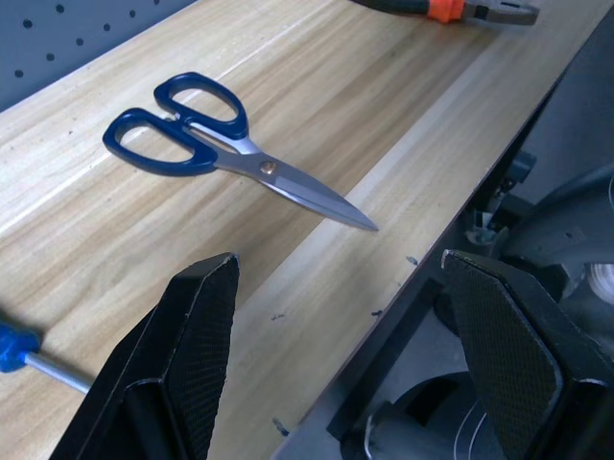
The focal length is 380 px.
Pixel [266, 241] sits 8.2 in from the camera.
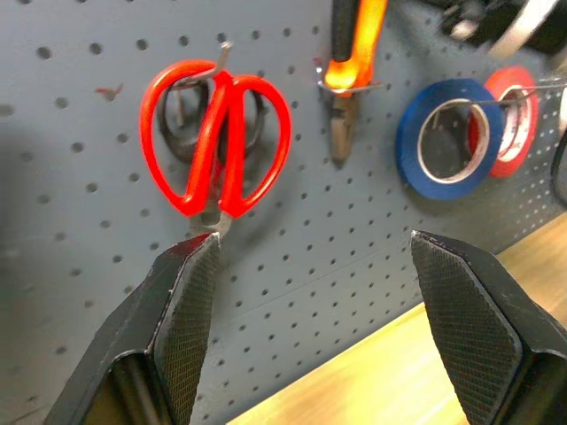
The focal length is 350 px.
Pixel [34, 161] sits 7.7 in from the camera.
